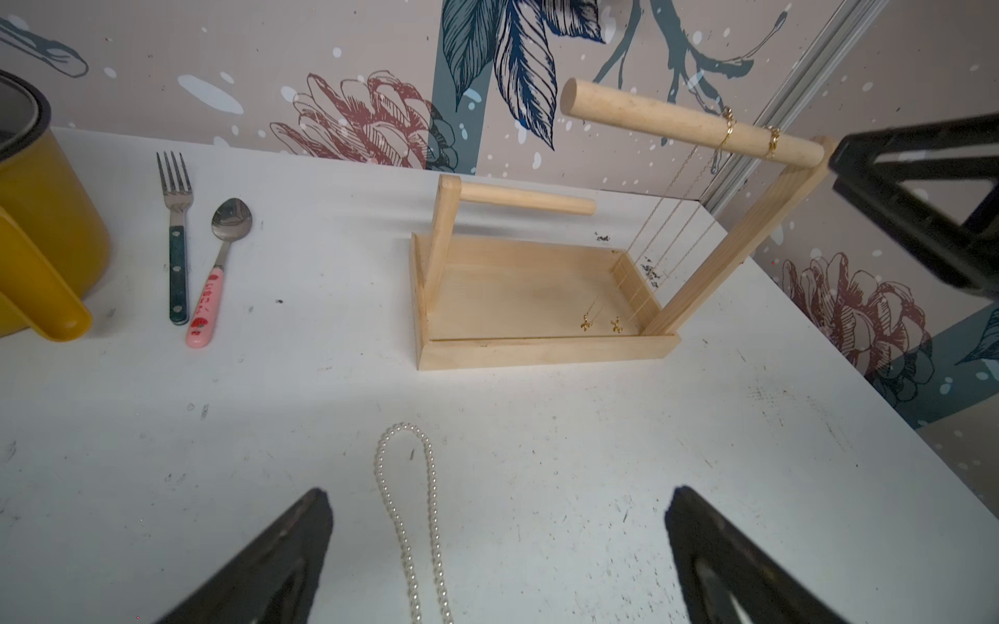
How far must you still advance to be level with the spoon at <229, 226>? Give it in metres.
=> 0.300 m
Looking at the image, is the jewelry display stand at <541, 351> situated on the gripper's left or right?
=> right
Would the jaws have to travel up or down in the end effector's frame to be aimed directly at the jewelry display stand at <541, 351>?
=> down
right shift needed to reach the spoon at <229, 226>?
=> no
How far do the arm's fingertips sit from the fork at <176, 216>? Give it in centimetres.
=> 45.0 cm
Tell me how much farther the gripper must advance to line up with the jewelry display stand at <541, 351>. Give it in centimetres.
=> 23.8 cm
